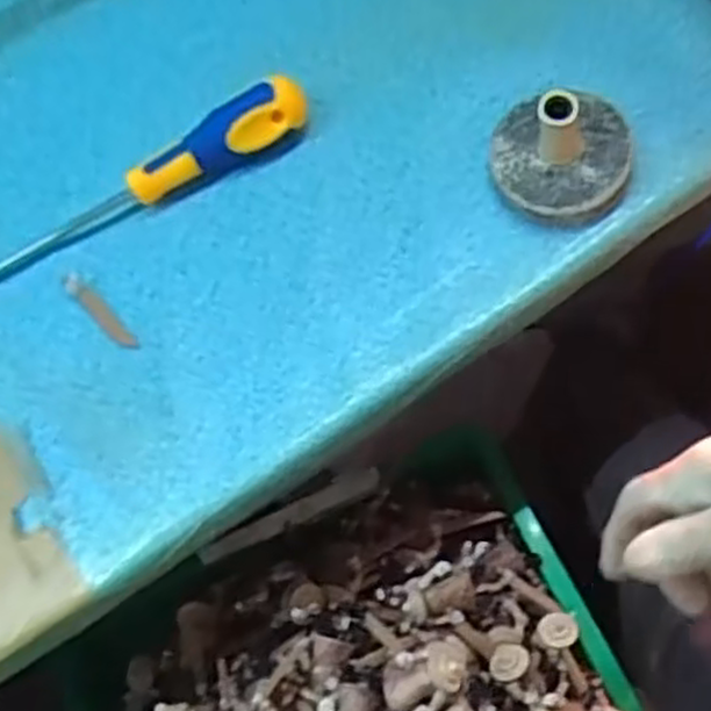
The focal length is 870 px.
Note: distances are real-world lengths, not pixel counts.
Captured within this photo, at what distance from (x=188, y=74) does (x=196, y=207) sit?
0.280ft

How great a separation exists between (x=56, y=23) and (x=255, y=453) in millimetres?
305

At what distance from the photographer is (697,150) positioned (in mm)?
500

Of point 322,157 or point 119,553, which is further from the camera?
point 322,157

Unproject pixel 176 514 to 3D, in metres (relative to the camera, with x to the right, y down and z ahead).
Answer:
(-0.092, 0.087, 0.477)

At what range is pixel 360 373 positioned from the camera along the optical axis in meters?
0.484

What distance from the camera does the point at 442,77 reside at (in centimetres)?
55.2

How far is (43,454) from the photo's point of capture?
0.506 metres

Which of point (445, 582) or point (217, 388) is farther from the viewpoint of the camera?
point (445, 582)

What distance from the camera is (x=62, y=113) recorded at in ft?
1.943

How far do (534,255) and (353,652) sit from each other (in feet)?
0.893

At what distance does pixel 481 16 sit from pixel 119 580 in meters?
0.387

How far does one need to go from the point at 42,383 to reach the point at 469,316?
23.6 cm

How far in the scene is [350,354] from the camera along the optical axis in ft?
1.606

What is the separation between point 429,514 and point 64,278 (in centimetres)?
27.0

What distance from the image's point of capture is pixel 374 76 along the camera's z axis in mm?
562

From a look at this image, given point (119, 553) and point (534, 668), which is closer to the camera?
point (119, 553)

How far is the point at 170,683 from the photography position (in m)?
0.586

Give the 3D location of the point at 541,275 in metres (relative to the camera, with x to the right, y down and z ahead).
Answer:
(0.105, -0.043, 0.490)

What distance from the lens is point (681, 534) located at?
1.322 feet

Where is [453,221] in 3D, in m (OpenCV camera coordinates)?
(0.059, -0.073, 0.514)
